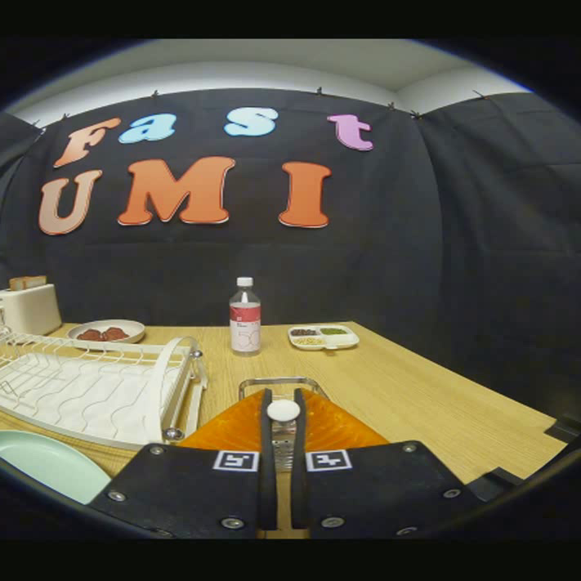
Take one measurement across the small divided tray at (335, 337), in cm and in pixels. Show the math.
Physical size ≈ 16.4 cm
Opposite edges: (288, 337), (357, 337)
Apparent size = 357 - 288 = 69 px
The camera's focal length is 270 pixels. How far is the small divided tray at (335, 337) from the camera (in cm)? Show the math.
Distance from the camera = focal length · physical size / apparent size = 270 · 16.4 / 69 = 64.2 cm
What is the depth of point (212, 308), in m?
0.768
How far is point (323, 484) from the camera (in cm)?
5.4
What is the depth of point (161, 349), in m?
0.409
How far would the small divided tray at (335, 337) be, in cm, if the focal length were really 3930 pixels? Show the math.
Distance from the camera = focal length · physical size / apparent size = 3930 · 16.4 / 69 = 934.1 cm
